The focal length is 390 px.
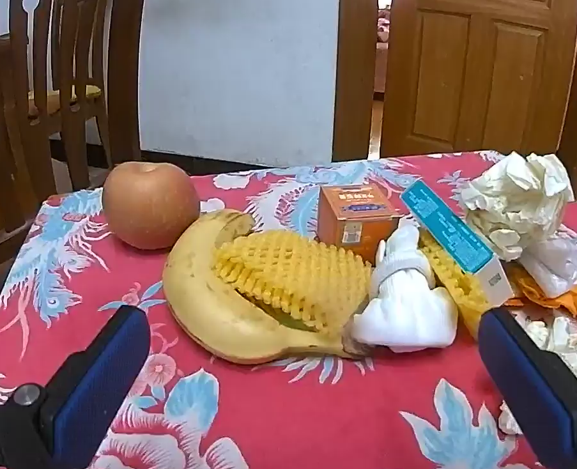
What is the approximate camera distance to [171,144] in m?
1.603

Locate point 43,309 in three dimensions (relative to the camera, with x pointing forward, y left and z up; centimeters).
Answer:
(22.7, 16.8, -5.5)

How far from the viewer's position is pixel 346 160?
1.376 metres

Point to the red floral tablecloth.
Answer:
[297,450]

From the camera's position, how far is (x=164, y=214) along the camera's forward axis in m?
0.265

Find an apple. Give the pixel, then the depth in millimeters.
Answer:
(150,204), 260 millimeters

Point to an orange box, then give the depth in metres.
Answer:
(358, 214), 0.254 metres

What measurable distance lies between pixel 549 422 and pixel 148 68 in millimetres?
1679

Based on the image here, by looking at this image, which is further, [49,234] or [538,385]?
[49,234]

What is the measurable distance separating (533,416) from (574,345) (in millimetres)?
109

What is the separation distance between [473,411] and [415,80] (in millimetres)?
1587

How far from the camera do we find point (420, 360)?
0.203 metres

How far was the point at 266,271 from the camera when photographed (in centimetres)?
20.8

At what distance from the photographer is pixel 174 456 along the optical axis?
0.155 metres

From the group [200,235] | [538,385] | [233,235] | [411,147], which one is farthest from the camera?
[411,147]

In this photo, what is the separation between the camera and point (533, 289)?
211 millimetres

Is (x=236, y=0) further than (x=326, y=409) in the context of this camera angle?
Yes

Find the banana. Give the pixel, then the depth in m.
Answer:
(201,303), 0.201 m

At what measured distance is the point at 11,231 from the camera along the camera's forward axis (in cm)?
40.4

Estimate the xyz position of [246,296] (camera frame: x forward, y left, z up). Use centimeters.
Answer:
(21.3, 2.3, -3.4)

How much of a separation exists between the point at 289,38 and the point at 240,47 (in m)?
0.191

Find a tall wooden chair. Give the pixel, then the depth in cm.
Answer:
(16, 29), 30.1 cm
